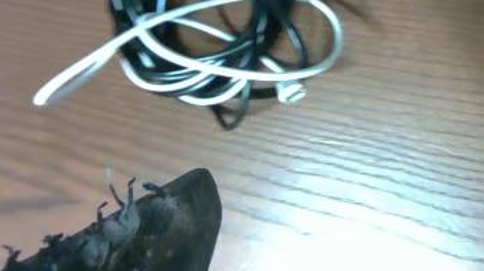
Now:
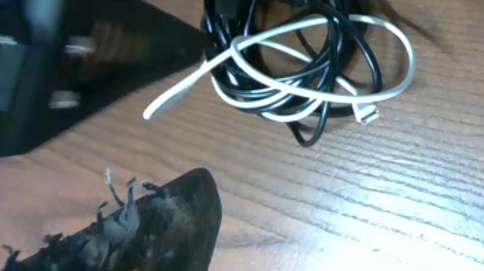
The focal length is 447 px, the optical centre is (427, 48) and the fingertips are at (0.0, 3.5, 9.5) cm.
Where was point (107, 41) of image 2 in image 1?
out of view
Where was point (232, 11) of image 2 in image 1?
out of view
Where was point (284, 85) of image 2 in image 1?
[205, 65]
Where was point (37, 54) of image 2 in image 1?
out of view
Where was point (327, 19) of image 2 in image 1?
out of view
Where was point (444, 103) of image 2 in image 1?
[374, 81]
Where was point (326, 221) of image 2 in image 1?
[253, 206]
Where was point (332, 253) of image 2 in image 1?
[261, 240]
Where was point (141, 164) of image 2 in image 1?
[46, 157]
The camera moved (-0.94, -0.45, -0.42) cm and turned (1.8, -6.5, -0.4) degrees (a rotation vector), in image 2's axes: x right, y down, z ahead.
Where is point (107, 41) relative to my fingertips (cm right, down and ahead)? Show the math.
In image 1: out of view, so can't triangulate
Depth ≈ 15.9 cm
Right of the camera = (x − centre x) × depth / focal length = (107 − 427) × 15.9 / 447 = -11.4 cm
Down from the camera = (y − centre y) × depth / focal length = (41 − 48) × 15.9 / 447 = -0.2 cm
Offset = (right, down, depth) − fingertips = (-11.4, -0.2, 15.9) − (0.0, 3.5, 9.5) = (-11.4, -3.7, 6.4) cm
Would the fingertips close on that exact spot? no
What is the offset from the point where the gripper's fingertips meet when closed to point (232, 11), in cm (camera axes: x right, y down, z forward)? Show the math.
In image 1: out of view, so can't triangulate
Depth ≈ 22.8 cm
Right of the camera = (x − centre x) × depth / focal length = (232 − 427) × 22.8 / 447 = -9.9 cm
Down from the camera = (y − centre y) × depth / focal length = (11 − 48) × 22.8 / 447 = -1.9 cm
Offset = (right, down, depth) − fingertips = (-9.9, -1.9, 22.8) − (0.0, 3.5, 9.5) = (-9.9, -5.4, 13.3) cm
Would the fingertips close on that exact spot? no
